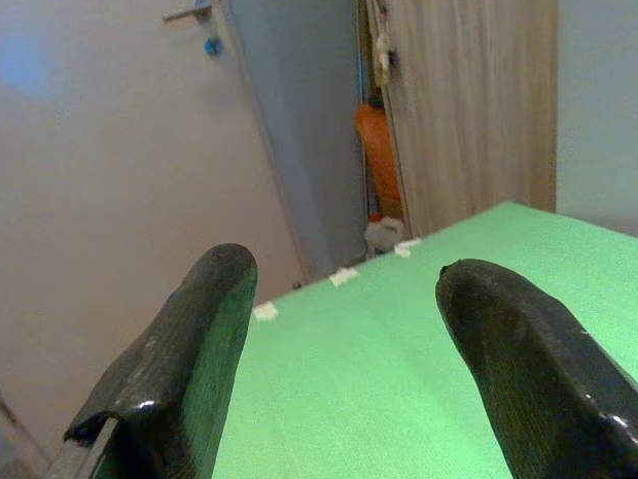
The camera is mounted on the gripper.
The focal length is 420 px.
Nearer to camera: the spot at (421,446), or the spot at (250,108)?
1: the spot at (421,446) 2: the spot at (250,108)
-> 1
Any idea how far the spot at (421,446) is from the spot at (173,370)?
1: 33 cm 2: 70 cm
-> 1
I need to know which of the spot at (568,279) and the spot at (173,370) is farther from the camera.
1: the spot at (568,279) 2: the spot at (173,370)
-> 1
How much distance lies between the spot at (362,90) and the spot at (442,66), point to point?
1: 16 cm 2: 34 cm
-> 2
